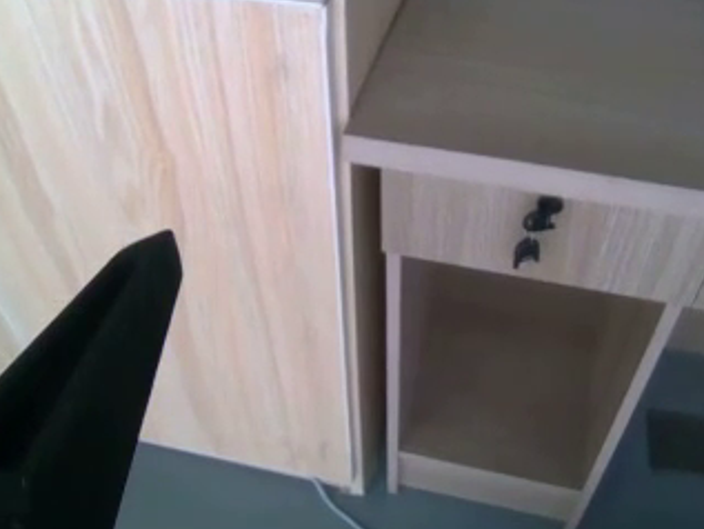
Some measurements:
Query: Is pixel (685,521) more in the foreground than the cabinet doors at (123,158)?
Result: No.
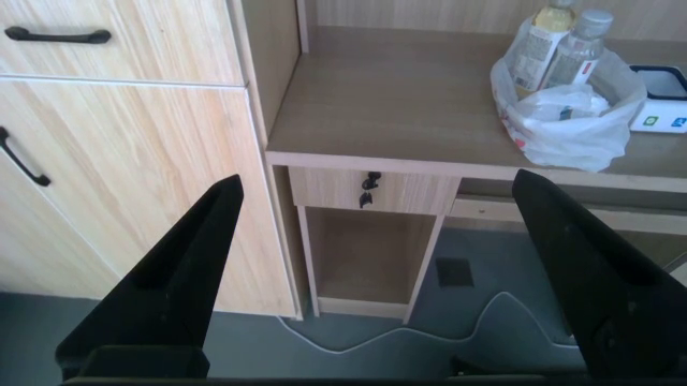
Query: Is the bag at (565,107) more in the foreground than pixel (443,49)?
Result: Yes.
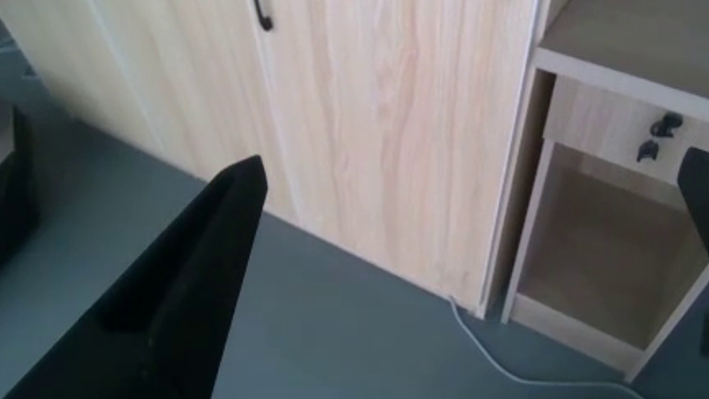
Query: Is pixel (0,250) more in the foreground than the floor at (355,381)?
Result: No.
